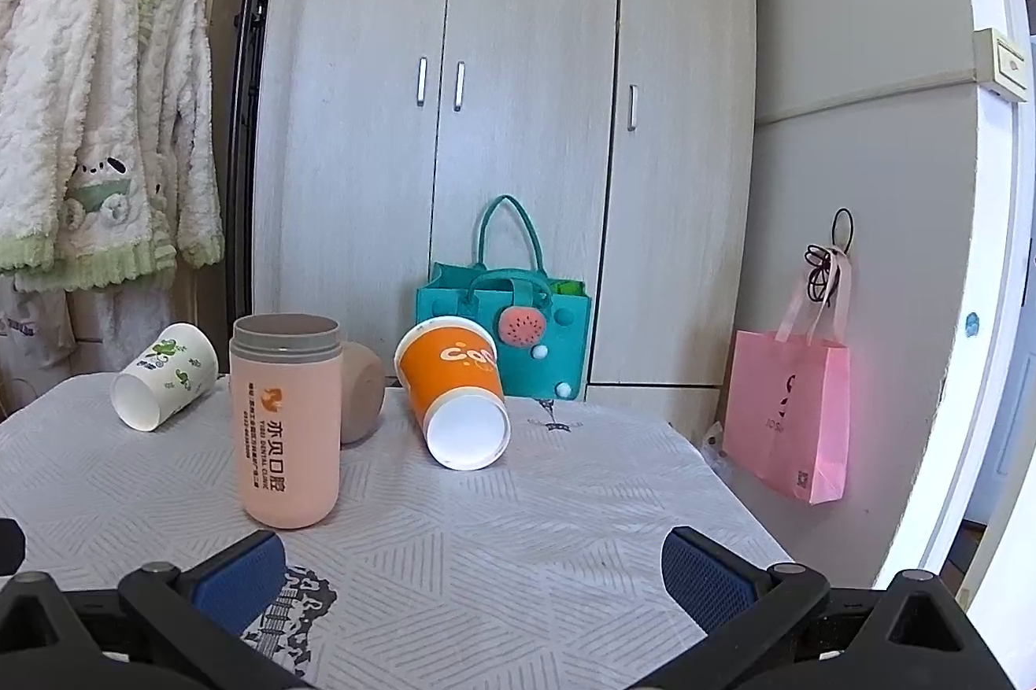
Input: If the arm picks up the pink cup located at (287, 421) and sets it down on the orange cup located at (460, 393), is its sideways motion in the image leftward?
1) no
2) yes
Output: 1
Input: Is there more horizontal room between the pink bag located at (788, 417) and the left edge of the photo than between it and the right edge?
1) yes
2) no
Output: 1
